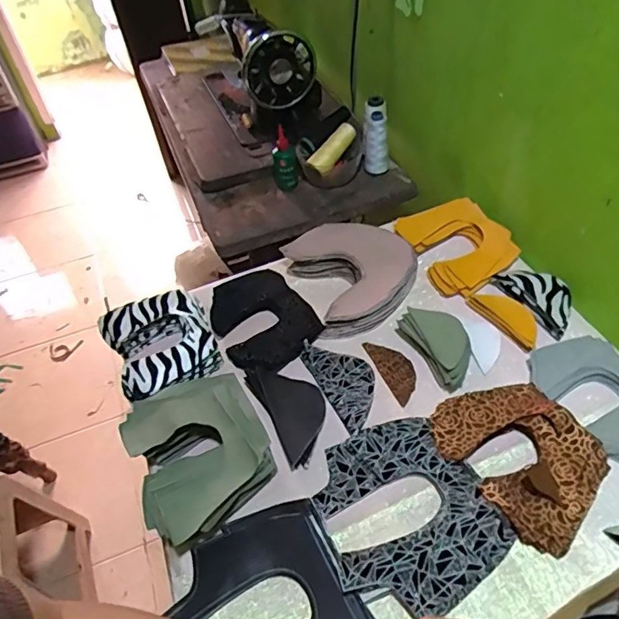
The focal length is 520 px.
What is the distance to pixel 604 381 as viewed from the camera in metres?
0.63

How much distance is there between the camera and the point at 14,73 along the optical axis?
2.38m

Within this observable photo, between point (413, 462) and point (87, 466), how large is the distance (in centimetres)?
115.4

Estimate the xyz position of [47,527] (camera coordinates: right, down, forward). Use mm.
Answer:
(-650, 541, 1292)

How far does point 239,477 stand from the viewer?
55.3 cm

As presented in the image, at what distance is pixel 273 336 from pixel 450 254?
12.52 inches

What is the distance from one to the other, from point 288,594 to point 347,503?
0.11 m

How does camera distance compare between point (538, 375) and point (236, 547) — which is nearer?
point (236, 547)

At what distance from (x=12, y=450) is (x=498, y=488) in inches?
45.41

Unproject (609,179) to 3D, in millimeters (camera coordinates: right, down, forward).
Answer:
(347, -150, 604)

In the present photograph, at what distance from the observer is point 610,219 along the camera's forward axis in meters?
0.62

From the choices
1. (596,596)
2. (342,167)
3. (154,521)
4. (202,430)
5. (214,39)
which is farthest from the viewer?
(214,39)

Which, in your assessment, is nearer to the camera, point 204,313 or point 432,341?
point 432,341

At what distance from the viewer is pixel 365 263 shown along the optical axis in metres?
0.77

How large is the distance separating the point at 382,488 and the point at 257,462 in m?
0.14

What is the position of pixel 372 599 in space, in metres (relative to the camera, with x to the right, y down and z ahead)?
(0.061, 0.282, 0.506)

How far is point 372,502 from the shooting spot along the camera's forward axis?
1.885ft

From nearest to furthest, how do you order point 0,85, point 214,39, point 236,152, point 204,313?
1. point 204,313
2. point 236,152
3. point 214,39
4. point 0,85

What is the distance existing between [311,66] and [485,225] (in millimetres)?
439

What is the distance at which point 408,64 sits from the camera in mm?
941

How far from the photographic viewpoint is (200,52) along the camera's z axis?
54.14 inches

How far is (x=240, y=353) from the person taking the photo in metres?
0.71

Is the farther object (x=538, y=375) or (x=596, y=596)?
(x=538, y=375)
